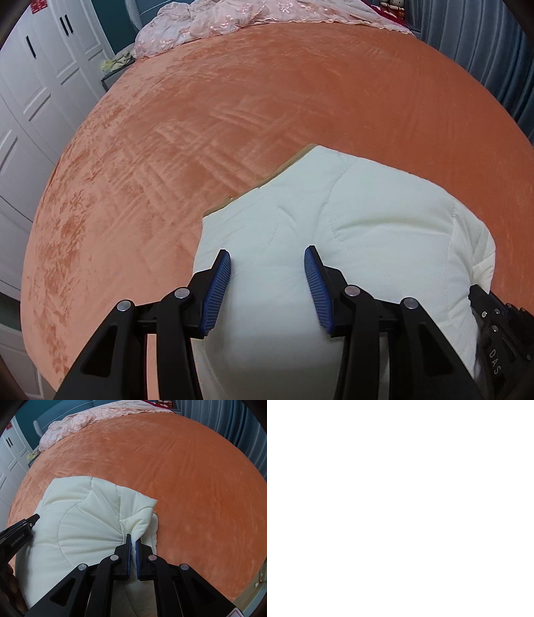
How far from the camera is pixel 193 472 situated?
0.721 feet

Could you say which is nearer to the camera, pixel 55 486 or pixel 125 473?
pixel 55 486

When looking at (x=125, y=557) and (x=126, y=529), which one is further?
(x=126, y=529)

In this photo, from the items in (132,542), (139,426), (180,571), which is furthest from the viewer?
(139,426)

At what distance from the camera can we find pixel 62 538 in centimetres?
11.2

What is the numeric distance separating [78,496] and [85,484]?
0.019 m

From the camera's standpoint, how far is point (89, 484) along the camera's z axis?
0.136 metres

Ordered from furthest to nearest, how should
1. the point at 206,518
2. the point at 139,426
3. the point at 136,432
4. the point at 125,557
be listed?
the point at 139,426, the point at 136,432, the point at 206,518, the point at 125,557

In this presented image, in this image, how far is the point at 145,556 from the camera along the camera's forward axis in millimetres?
82

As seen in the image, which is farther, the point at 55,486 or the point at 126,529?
the point at 55,486

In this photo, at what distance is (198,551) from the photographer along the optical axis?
13.8cm

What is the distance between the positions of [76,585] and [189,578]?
72mm

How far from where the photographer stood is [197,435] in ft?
1.139

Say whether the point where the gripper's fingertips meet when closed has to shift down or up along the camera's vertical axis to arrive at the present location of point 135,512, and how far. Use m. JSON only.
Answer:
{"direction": "up", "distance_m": 0.036}

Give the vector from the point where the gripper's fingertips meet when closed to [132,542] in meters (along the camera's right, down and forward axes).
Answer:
(-0.003, -0.005, -0.026)

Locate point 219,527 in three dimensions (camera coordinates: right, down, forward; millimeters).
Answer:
(163, 30, 147)

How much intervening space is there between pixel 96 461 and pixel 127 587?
344 millimetres

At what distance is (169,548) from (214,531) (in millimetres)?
96

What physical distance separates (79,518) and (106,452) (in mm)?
295

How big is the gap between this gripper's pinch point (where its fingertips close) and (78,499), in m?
0.097

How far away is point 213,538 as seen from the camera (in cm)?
14.2

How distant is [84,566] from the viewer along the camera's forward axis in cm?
6.4

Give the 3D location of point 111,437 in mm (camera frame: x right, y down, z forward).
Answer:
(-107, -354, 390)

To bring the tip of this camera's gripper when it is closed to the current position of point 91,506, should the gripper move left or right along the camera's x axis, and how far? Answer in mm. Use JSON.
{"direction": "left", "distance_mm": 56}

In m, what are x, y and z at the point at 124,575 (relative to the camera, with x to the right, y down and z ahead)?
(-0.007, 0.045, 0.063)

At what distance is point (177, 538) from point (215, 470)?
25.1cm

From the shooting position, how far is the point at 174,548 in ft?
0.489
